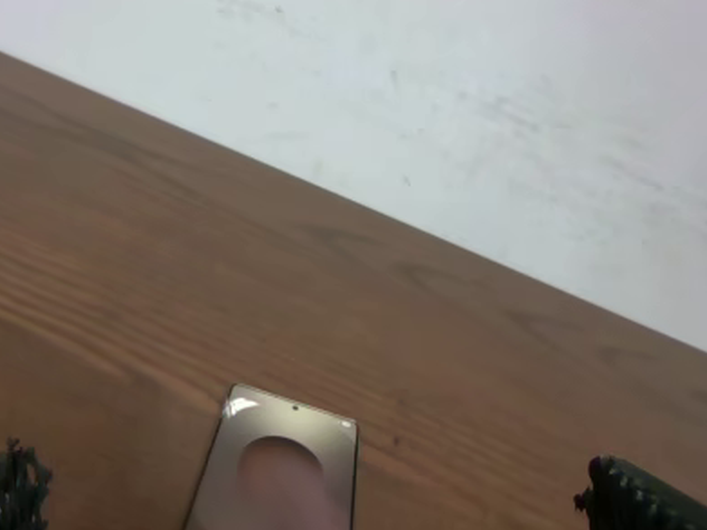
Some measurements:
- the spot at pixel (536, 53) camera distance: 20.8 inches.
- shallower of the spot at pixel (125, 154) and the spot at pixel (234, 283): The spot at pixel (234, 283).
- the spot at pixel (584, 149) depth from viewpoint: 22.2 inches.
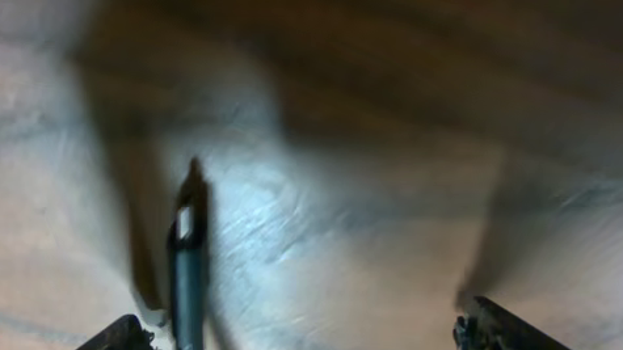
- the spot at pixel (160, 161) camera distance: 3.0 inches.
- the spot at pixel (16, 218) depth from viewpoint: 3.2 inches.
